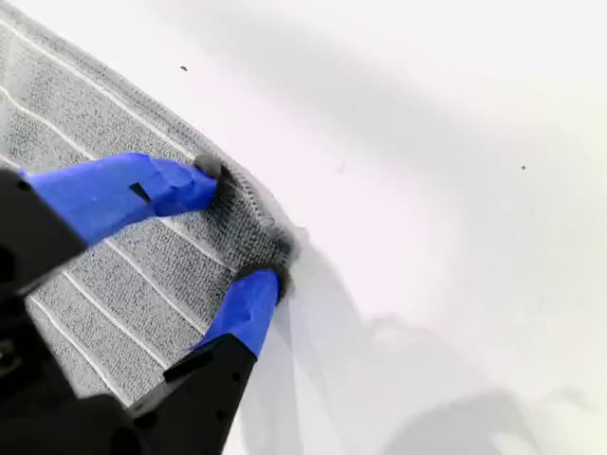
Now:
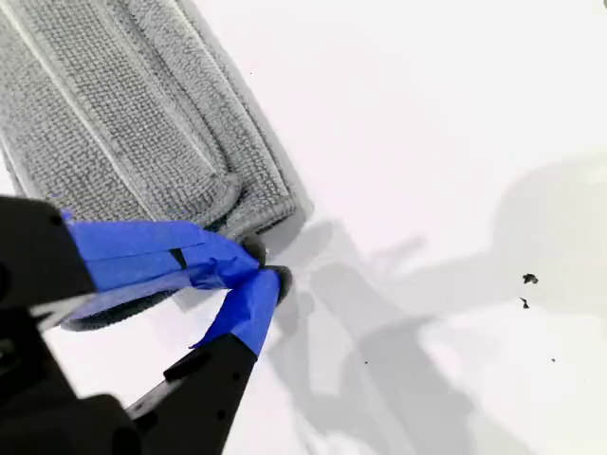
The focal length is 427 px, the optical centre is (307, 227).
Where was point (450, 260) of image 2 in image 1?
out of view
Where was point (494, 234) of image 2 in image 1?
out of view
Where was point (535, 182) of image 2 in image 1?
out of view
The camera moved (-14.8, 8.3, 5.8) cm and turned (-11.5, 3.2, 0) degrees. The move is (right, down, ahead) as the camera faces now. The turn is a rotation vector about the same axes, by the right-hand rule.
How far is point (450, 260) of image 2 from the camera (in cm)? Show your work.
Same point in image 1: out of view, so can't triangulate
Depth by eye ≈ 12.2 cm
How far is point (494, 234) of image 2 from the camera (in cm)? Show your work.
Same point in image 1: out of view, so can't triangulate
Depth by eye ≈ 11.5 cm
